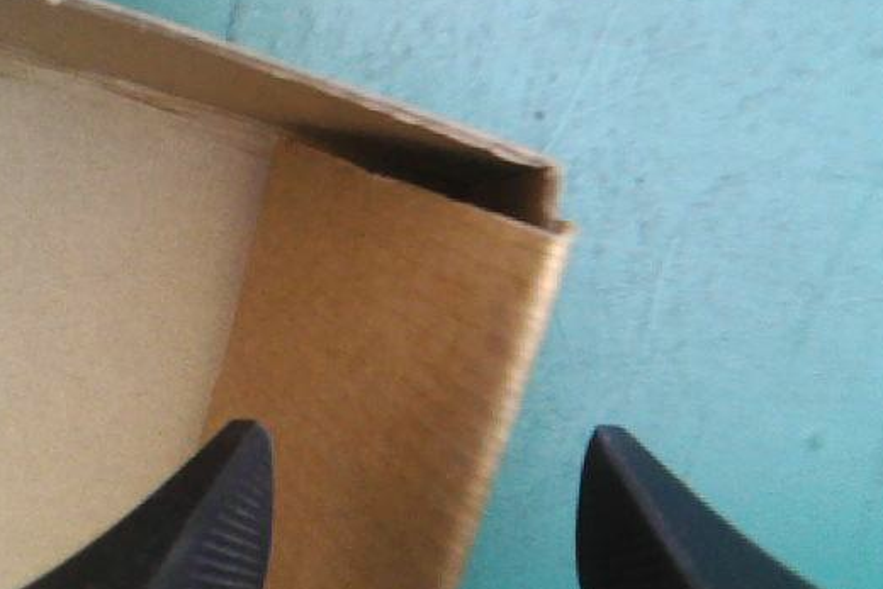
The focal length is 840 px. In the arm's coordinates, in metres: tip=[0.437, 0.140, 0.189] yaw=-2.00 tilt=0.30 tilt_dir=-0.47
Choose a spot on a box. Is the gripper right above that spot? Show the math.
Box: pixel (153, 235)
Spot straight below the gripper: (426, 483)
Gap right in the picture ≈ -0.066 m
Gap up in the picture ≈ 0.031 m
Picture right, in the arm's axes = (cos(yaw), sin(yaw)) = (cos(-2.00), sin(-2.00)) = (-0.416, -0.909)
Picture up, in the arm's axes = (-sin(yaw), cos(yaw)) = (0.909, -0.416)
Move = gap right × picture right + gap up × picture up = -0.066 × (-0.416, -0.909) + 0.031 × (0.909, -0.416) = (0.056, 0.047) m
New position = tip + move = (0.437, 0.140) + (0.056, 0.047) = (0.493, 0.187) m
Distance to move = √(0.056² + 0.047²) = 0.073 m
Lined up (within 0.02 m)? 0.073 ≥ 0.02, so no
